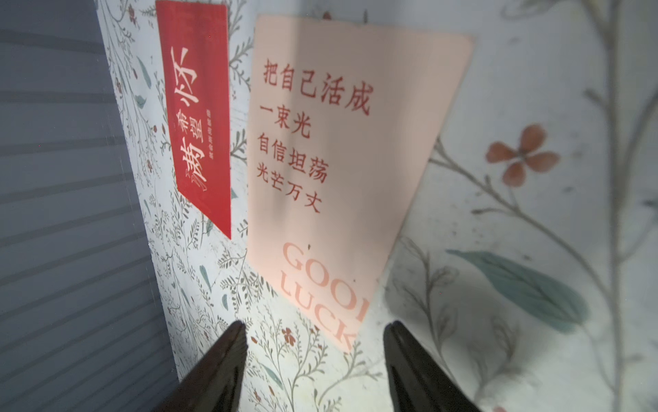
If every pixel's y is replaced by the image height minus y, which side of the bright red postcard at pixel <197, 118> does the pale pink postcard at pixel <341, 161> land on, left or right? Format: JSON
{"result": "right"}

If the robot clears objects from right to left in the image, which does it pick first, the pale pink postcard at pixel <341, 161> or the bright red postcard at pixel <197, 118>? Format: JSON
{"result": "the pale pink postcard"}

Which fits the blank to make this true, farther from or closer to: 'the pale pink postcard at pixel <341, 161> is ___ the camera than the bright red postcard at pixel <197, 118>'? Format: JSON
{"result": "closer to"}

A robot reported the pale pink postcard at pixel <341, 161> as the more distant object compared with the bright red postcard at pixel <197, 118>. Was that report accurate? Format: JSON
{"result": "no"}

